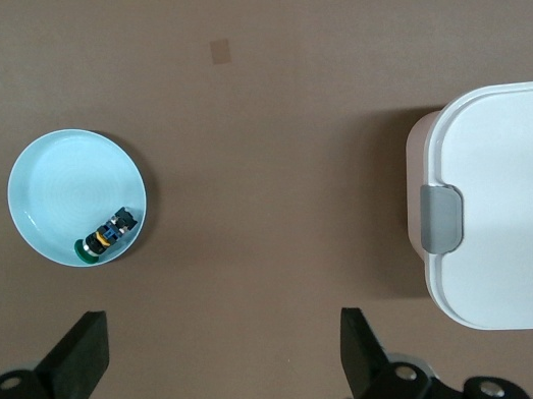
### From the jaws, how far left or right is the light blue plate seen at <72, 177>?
Close to 9.2 inches left.

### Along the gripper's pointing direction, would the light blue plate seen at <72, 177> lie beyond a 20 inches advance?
Nope.

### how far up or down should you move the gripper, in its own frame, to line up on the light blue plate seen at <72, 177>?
Target offset 0.6 inches up.

